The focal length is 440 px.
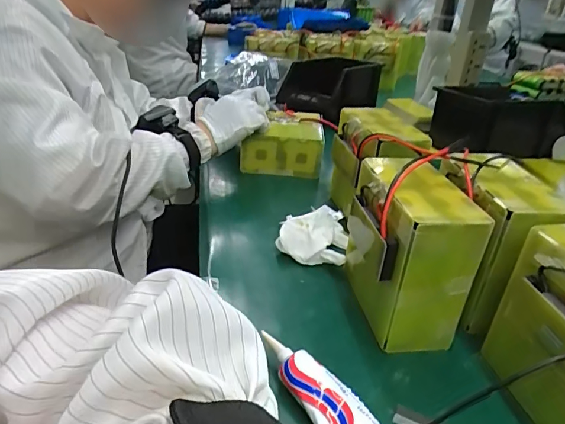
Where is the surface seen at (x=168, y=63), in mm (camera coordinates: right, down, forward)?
(-566, -734, 2164)

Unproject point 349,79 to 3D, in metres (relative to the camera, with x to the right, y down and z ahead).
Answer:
(0.168, -0.332, 1.105)

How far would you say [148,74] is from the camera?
2233mm

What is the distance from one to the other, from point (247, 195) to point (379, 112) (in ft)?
0.895

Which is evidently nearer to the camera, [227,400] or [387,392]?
[227,400]

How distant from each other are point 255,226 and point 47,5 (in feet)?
1.313

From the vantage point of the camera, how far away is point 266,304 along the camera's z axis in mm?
485

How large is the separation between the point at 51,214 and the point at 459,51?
0.966m

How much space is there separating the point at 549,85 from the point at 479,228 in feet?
4.253

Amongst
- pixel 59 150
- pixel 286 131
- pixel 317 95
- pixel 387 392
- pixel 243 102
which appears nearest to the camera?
pixel 387 392

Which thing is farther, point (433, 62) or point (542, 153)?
point (433, 62)

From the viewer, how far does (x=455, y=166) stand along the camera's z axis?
49.6 cm

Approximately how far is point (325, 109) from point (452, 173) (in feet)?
2.023

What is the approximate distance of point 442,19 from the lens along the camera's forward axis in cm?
115.6

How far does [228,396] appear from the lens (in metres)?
0.147

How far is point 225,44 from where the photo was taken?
2.644 m

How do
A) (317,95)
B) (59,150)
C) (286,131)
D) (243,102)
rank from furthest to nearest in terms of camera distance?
(317,95) → (286,131) → (243,102) → (59,150)

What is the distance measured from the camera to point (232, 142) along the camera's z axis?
2.443 ft

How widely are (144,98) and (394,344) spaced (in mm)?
835

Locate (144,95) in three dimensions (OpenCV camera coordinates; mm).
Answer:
(-323, -271, 1019)

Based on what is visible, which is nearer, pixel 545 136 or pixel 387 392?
pixel 387 392

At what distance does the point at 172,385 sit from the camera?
144 mm

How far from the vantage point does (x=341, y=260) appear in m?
0.547
